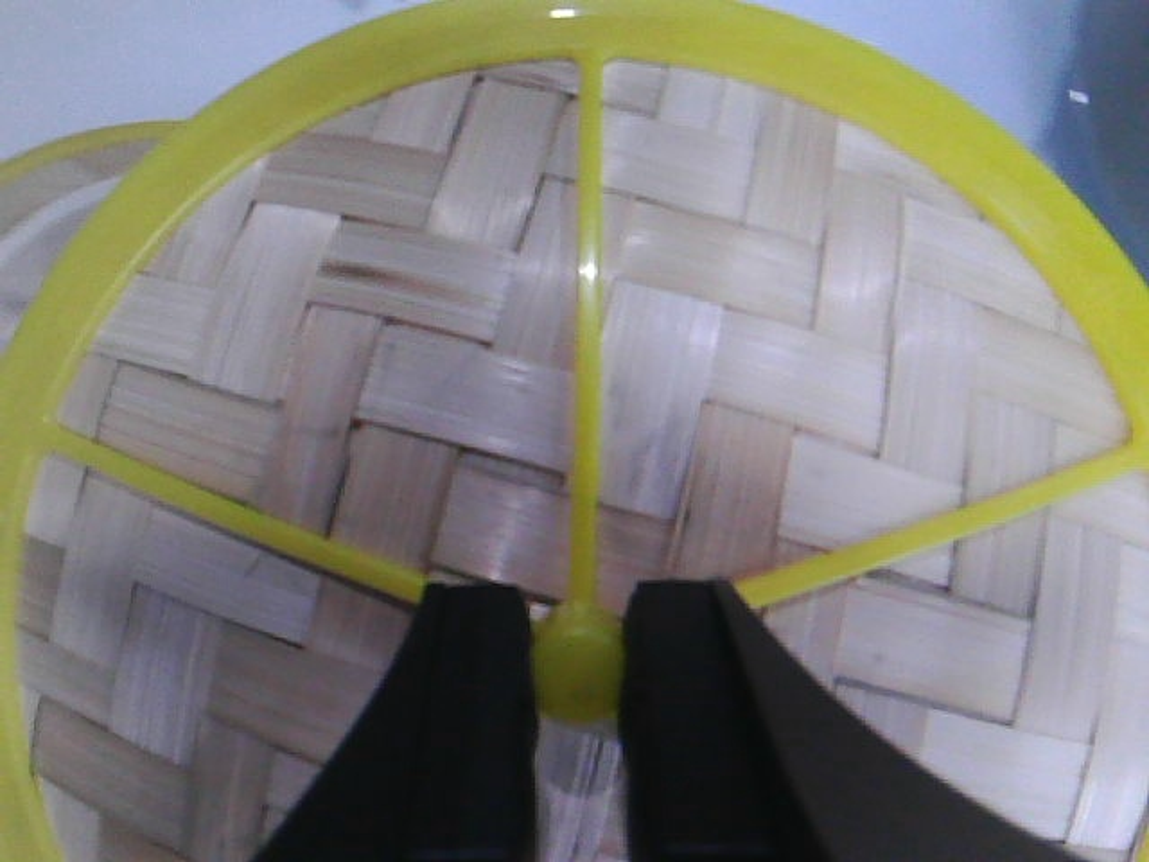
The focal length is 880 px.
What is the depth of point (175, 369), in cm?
13.8
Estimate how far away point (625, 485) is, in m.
0.129
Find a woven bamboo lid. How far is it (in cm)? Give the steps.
Position in the image: (320, 395)
Edge pixels: (43, 460), (1136, 458)
Size in the image = sqrt((1136 - 43)**2 + (460 - 458)**2) = 1093 px
True size ~ 17.0 cm
Depth = focal length * true size / size in the image = 880 * 17.0 / 1093 = 13.7 cm
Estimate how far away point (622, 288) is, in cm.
13.4
